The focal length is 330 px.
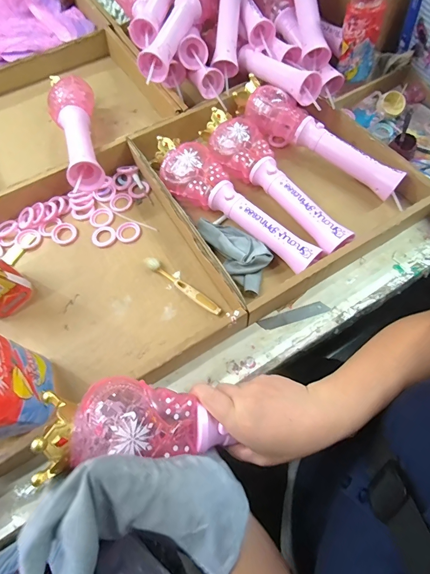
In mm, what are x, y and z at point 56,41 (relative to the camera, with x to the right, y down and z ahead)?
(-358, -557, 725)

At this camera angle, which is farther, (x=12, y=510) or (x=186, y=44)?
(x=186, y=44)

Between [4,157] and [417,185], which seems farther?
[4,157]

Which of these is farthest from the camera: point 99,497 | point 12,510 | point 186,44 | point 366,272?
point 186,44

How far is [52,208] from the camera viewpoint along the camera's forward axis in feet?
1.79

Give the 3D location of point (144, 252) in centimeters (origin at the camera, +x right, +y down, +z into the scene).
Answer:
(-10.8, -5.4, 50.5)

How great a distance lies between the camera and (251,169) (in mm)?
508

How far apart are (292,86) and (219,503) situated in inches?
22.53

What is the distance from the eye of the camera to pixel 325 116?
0.56m

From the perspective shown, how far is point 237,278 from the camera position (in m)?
0.47

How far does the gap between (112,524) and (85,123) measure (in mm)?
551

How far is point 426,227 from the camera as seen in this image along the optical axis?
49.5 centimetres

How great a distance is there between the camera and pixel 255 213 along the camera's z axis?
464 millimetres

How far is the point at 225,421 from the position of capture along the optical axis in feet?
0.99

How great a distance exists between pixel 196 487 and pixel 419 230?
473mm

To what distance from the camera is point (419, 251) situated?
477 mm

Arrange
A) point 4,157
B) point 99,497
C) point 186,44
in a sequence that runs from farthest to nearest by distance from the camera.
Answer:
point 4,157 → point 186,44 → point 99,497

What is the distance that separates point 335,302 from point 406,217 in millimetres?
155

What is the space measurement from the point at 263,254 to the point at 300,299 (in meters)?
0.08

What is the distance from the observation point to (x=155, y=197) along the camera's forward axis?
54.4 cm

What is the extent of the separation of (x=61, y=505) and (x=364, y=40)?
0.71 metres

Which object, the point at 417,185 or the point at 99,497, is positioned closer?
the point at 99,497

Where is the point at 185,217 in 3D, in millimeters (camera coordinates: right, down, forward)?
(-42, -102, 472)
